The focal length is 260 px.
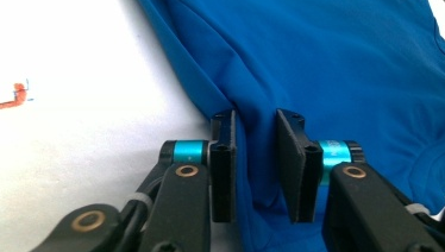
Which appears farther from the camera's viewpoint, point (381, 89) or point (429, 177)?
point (381, 89)

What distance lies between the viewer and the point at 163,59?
0.369 ft

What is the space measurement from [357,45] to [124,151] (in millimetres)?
197

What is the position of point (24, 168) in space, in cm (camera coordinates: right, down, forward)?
(-6.2, 1.3, 8.3)

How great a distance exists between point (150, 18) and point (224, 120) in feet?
0.202

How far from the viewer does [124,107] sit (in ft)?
0.346

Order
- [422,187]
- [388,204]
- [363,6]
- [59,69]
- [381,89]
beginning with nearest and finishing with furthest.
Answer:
[388,204] < [59,69] < [422,187] < [381,89] < [363,6]

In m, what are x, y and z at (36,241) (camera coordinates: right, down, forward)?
(-0.053, 0.033, 0.076)

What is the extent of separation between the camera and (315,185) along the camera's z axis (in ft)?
0.260

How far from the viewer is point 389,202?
0.060m

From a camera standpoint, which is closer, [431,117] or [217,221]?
[217,221]

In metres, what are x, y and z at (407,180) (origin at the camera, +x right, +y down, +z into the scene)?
(0.120, 0.036, 0.160)

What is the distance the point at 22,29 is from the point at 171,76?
6.1 centimetres

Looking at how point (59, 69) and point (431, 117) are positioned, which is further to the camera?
point (431, 117)

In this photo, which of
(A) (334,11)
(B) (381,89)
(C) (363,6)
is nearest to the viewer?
(B) (381,89)

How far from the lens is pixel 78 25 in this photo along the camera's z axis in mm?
115

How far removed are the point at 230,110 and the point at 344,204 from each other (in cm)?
5.3

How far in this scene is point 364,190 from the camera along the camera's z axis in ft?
0.212

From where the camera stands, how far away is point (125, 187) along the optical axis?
9.2cm

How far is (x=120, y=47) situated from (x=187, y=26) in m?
0.032

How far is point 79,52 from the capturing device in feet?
0.359

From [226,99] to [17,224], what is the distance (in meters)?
0.077

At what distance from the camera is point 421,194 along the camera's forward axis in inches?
6.23
